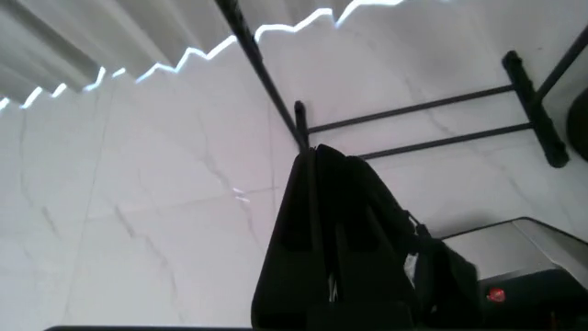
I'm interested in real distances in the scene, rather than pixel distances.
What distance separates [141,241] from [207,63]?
76.9 centimetres

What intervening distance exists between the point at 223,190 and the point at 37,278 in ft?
2.646

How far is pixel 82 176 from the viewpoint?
1235 mm

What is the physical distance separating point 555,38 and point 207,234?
1.319m

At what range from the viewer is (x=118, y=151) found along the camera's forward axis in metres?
1.234

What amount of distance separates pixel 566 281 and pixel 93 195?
4.763 ft

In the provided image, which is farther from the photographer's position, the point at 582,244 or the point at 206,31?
the point at 206,31

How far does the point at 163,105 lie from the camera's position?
1.263m

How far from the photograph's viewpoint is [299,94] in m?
1.132

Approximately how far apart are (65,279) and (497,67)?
169.2cm

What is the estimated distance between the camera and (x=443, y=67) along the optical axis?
3.377 feet

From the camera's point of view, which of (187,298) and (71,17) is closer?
(187,298)

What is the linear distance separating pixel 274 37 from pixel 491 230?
105.7cm

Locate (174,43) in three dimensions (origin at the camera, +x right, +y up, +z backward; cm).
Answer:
(-51.2, 53.2, -128.9)

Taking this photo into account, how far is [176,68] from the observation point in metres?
1.326

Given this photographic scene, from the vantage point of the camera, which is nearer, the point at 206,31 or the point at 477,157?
the point at 477,157

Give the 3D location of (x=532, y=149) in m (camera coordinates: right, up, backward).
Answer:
(0.693, 0.048, -0.851)

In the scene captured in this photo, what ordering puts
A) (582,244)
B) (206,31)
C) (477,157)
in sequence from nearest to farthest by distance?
(582,244) → (477,157) → (206,31)

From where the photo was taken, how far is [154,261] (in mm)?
1019

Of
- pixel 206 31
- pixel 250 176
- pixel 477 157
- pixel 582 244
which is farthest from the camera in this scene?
pixel 206 31

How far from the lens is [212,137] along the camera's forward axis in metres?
1.148

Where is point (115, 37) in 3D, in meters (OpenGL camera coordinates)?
(-0.734, 0.536, -1.228)

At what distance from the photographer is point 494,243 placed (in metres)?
0.588
